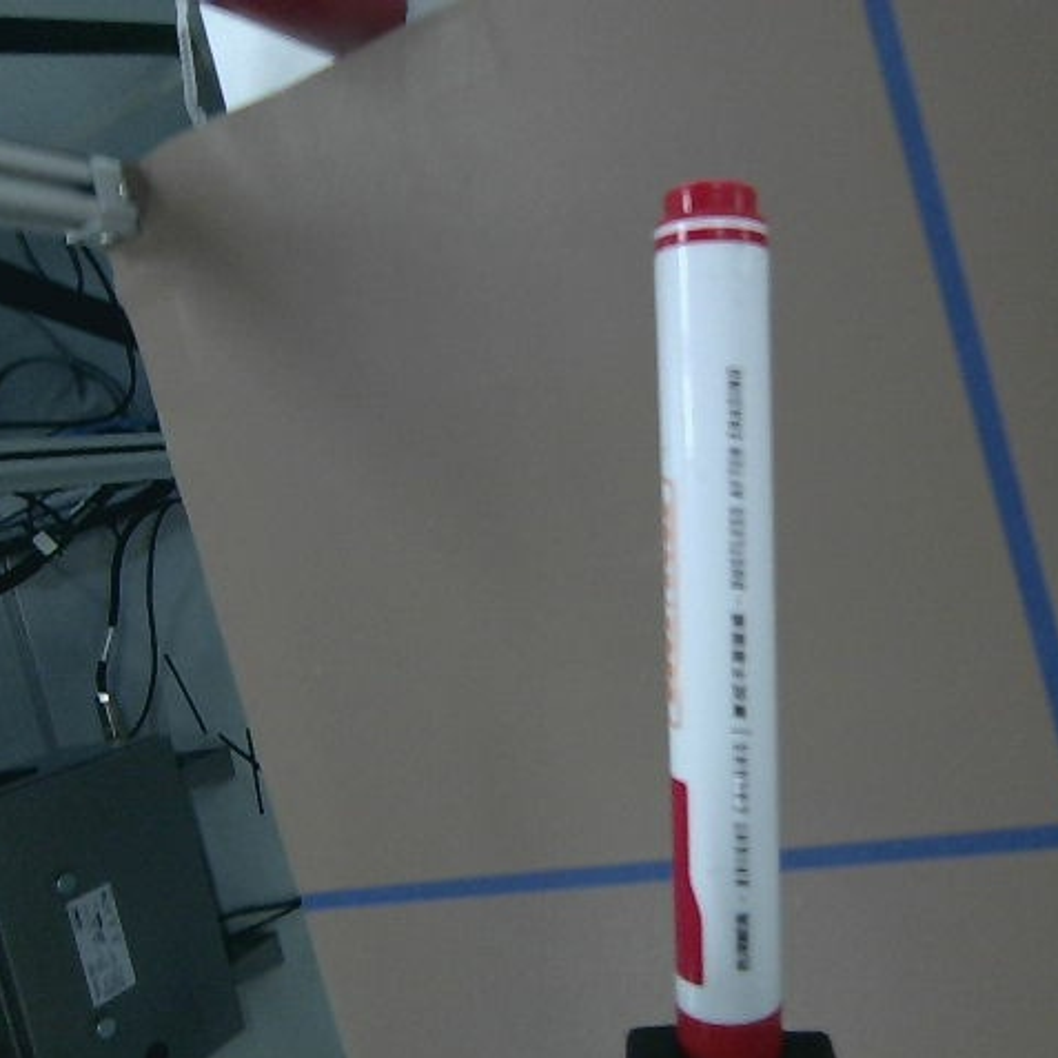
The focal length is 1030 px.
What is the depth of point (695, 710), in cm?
12.4
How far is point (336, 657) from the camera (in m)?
0.50
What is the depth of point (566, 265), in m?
0.43
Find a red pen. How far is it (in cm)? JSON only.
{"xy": [715, 624], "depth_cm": 12.2}
